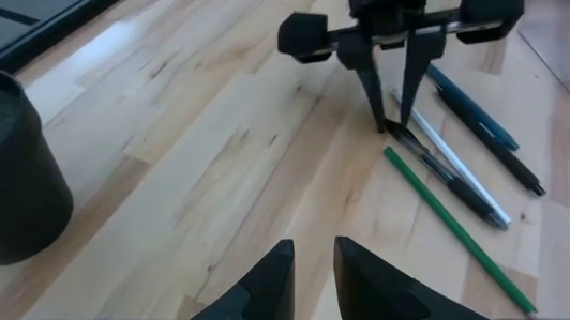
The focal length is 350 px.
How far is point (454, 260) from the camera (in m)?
0.253
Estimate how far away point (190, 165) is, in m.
0.307
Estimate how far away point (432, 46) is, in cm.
27.8
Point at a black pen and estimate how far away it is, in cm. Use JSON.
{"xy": [508, 158], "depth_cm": 29.9}
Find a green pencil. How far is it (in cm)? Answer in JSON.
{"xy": [508, 286], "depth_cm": 23.8}
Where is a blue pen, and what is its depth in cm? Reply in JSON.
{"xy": [437, 76], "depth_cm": 36.3}
